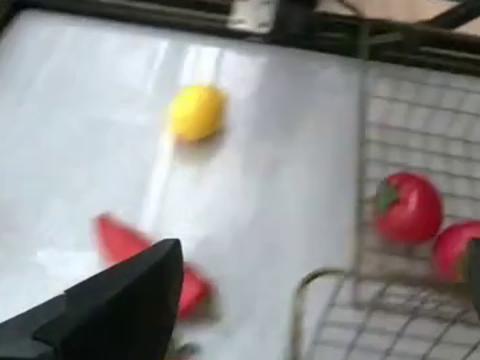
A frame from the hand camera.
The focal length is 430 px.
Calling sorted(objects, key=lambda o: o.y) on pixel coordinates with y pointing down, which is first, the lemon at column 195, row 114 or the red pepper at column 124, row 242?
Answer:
The lemon.
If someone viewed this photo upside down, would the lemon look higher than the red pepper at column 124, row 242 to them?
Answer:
No.
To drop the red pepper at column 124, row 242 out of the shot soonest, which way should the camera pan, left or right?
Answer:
Right.
